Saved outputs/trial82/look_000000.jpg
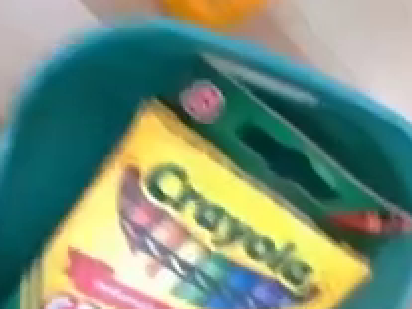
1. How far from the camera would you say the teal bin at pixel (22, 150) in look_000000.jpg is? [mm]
Roughly 173 mm
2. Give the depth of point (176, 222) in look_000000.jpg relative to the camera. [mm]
Roughly 157 mm
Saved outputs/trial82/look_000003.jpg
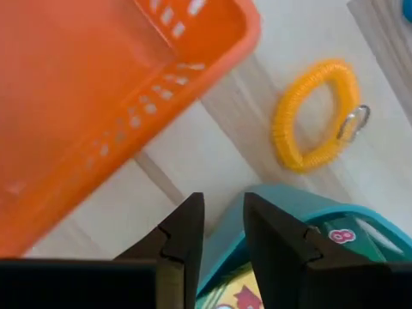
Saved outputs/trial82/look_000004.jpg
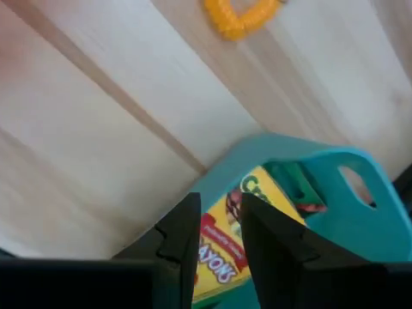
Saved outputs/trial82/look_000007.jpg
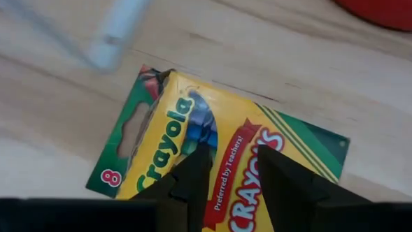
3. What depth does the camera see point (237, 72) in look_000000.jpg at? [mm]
Roughly 158 mm
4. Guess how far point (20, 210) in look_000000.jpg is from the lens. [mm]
Roughly 172 mm
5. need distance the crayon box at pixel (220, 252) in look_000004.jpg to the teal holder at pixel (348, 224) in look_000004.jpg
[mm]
Roughly 75 mm
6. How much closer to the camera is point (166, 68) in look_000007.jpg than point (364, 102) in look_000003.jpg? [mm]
37 mm
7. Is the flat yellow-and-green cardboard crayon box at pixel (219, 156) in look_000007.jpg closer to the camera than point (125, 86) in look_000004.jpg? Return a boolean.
True
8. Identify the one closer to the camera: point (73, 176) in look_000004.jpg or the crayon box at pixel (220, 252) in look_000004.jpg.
Point (73, 176) in look_000004.jpg
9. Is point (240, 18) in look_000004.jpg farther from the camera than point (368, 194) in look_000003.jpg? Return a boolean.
False
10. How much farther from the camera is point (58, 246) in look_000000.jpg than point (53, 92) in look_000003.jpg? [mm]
36 mm
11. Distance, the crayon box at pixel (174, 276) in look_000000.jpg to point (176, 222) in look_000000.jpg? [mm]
Roughly 16 mm
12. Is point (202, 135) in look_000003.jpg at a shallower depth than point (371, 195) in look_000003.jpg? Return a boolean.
True
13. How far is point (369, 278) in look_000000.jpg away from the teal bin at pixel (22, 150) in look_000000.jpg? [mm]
Roughly 97 mm
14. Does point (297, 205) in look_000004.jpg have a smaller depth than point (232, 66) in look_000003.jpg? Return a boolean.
False
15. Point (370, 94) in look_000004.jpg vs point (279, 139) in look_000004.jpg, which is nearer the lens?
Point (279, 139) in look_000004.jpg
